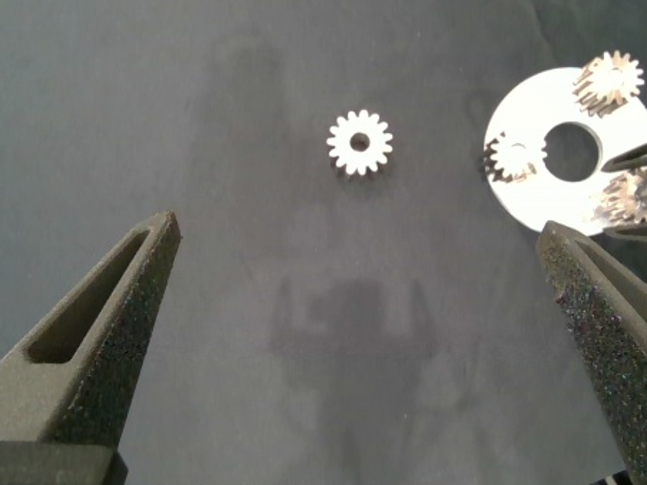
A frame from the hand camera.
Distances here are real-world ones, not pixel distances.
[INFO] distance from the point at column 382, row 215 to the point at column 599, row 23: 24.8 centimeters
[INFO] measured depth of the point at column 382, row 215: 38.8 centimeters
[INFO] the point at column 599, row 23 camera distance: 39.5 centimeters
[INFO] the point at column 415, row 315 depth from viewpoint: 38.3 centimeters
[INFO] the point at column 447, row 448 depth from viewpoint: 37.8 centimeters
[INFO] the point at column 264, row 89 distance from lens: 39.3 centimeters
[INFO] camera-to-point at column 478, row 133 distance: 39.0 centimeters
